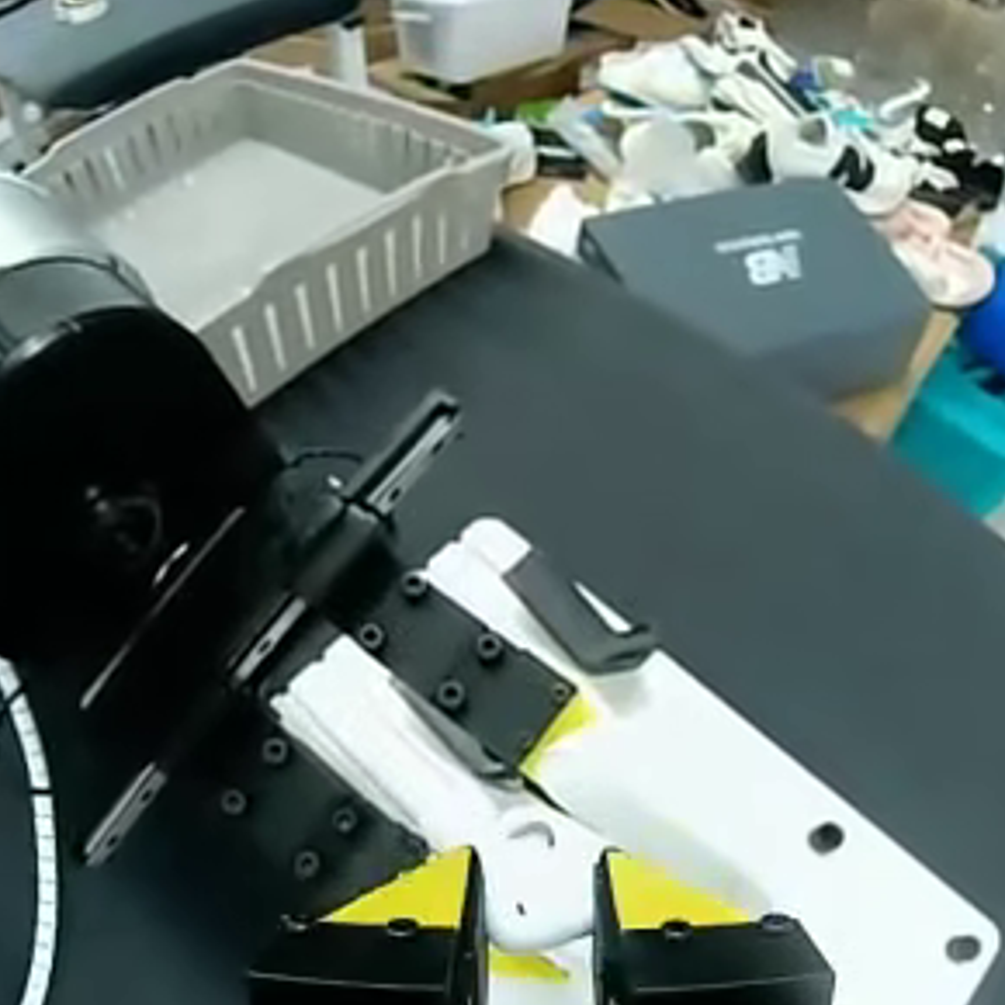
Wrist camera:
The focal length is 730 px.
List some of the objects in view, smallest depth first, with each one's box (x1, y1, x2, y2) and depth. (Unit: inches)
- grey plastic crate: [28, 62, 506, 402], 18.5 in
- grey shoe box: [582, 180, 929, 399], 24.9 in

